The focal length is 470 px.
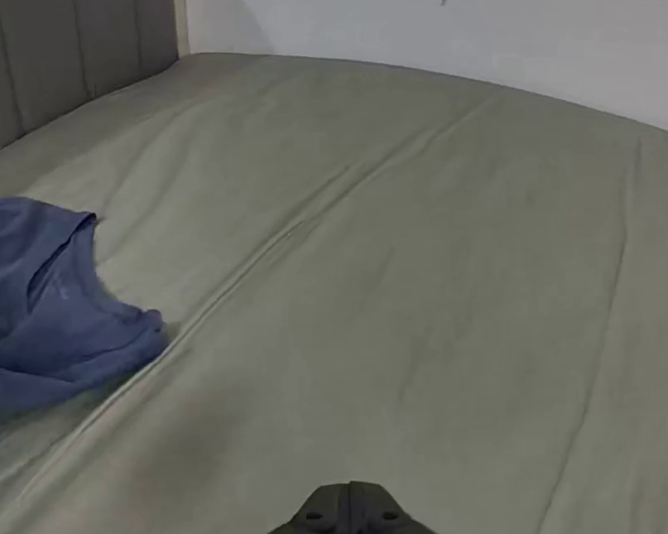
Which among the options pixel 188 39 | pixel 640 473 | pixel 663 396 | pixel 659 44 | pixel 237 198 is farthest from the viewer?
pixel 188 39

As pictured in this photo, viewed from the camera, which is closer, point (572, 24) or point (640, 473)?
point (640, 473)

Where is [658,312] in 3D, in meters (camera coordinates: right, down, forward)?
(0.283, 0.036, 0.347)

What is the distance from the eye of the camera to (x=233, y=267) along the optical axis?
0.379 metres

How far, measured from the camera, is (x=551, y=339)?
32.1 centimetres

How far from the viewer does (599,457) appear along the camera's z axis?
0.243m

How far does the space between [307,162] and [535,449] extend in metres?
0.393

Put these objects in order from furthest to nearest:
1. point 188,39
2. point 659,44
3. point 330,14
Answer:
point 188,39 → point 330,14 → point 659,44

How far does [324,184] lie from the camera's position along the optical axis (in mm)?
493

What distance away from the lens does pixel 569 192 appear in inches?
19.92

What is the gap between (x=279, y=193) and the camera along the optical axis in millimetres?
475

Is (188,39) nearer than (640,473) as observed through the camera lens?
No

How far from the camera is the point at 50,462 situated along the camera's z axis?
23.3cm

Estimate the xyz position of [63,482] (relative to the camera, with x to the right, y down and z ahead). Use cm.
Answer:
(-15.7, 12.1, 22.4)

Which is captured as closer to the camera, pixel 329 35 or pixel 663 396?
pixel 663 396

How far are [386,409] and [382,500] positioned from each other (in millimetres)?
187

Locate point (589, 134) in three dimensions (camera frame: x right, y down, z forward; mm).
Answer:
(415, -222, 678)

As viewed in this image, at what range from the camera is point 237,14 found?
0.973 meters

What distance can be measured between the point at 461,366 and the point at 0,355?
334 millimetres

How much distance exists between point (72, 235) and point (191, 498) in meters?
0.301

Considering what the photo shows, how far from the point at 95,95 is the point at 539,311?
0.852 meters

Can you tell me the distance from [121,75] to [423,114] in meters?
0.611

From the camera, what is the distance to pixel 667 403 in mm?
271
